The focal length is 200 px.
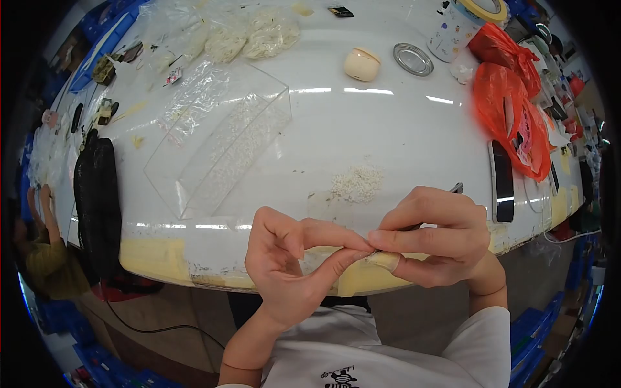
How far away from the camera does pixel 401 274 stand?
124 mm

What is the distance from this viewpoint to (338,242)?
136mm

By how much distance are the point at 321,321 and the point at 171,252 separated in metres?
0.28

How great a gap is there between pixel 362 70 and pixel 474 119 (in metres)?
0.23

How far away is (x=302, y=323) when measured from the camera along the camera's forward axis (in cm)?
30.8

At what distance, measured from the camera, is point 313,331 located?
0.966 ft

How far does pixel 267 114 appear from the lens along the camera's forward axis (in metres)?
0.24

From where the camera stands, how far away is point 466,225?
9.9 centimetres

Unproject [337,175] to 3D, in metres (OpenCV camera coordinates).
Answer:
(0.032, -0.025, 0.240)

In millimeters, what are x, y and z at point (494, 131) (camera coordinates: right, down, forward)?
(316, -111, 218)

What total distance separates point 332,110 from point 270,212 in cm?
19.0

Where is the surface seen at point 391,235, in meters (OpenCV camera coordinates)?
(0.054, 0.027, 0.125)

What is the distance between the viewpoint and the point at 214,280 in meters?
0.23

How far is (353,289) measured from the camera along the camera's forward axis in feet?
0.75

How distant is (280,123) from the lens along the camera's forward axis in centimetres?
24.5
